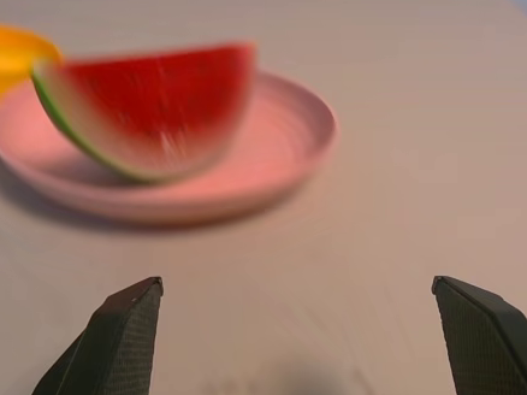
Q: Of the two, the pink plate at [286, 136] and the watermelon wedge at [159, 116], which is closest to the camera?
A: the watermelon wedge
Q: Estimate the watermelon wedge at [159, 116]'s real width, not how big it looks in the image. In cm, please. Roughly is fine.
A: 6 cm
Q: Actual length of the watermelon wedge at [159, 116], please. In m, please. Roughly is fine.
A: 0.10 m
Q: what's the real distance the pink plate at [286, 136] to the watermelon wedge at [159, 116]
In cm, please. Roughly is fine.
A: 10 cm
